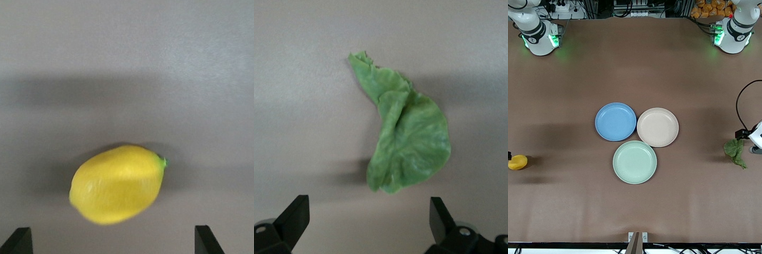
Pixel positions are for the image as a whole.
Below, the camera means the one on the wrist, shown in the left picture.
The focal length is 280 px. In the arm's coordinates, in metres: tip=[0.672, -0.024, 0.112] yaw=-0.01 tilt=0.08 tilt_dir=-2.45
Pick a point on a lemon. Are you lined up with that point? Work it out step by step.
Lemon: pixel (117, 183)
Where the gripper would land: (123, 185)
Offset right in the image ≈ -0.006 m
Offset up in the image ≈ 0.002 m
Image right, in the arm's axes = (cos(yaw), sin(yaw)) = (cos(-0.01), sin(-0.01)) = (1.000, -0.010)
Image up, in the arm's axes = (-sin(yaw), cos(yaw)) = (0.010, 1.000)
Move = offset right · image right + offset up · image up = -0.006 · (1.000, -0.010) + 0.002 · (0.010, 1.000) = (-0.006, 0.002) m
Goal = tip + move = (0.672, -0.024) + (-0.006, 0.002) = (0.666, -0.022) m
Distance to move = √((-0.006)² + 0.002²) = 0.006 m
Lined up (within 0.02 m)? 0.006 < 0.02, so yes
